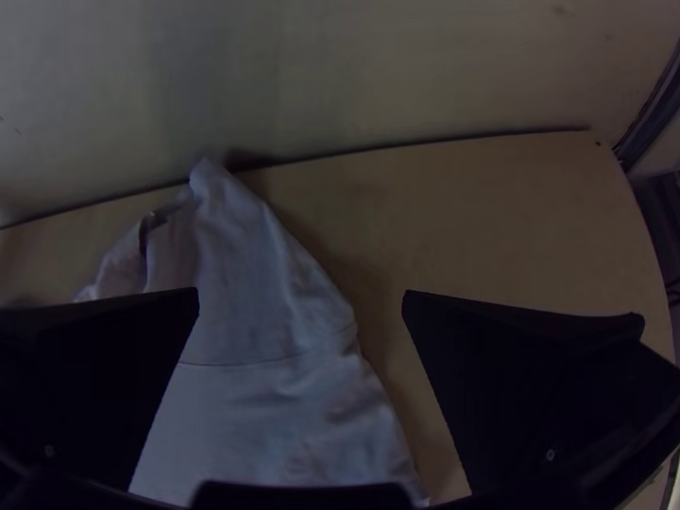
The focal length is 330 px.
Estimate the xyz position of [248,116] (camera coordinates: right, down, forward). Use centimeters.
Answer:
(-7.4, -11.3, 24.2)

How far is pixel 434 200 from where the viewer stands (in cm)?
25.8

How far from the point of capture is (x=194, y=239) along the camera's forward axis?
0.255 m

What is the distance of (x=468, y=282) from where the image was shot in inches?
9.21

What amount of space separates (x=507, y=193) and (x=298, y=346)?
214mm

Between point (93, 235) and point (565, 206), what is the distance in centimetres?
46.3

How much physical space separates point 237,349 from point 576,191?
335mm

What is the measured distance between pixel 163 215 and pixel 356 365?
0.206 meters

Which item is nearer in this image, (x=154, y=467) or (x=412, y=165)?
(x=154, y=467)

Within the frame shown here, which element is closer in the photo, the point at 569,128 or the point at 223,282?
the point at 223,282

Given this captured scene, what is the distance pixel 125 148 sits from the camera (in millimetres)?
243

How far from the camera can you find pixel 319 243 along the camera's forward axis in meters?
0.251

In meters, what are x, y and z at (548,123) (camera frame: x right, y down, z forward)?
(0.237, -0.135, 0.285)

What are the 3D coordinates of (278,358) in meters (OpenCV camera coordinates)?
(-0.042, 0.075, 0.221)

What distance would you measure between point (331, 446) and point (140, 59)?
0.303 meters

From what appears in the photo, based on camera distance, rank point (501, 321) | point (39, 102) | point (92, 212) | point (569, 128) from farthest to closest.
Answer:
point (569, 128), point (92, 212), point (39, 102), point (501, 321)

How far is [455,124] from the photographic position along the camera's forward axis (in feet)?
0.915

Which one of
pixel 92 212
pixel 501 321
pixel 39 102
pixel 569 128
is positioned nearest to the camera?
pixel 501 321

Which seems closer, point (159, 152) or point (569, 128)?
point (159, 152)

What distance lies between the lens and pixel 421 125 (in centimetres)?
27.7

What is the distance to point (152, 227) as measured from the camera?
23.8 centimetres

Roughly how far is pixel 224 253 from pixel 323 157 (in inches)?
5.14

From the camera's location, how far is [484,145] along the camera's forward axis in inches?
10.81
